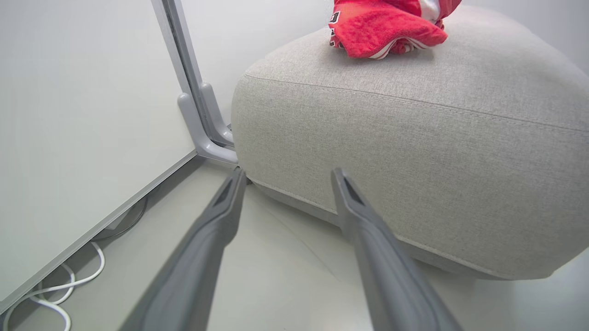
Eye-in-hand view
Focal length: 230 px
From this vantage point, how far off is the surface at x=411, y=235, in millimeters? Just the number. 339
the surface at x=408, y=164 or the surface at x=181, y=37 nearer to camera surface at x=408, y=164
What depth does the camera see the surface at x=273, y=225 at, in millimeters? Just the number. 535
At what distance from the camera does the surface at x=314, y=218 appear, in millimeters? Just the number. 544
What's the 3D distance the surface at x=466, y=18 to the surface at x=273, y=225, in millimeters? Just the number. 623
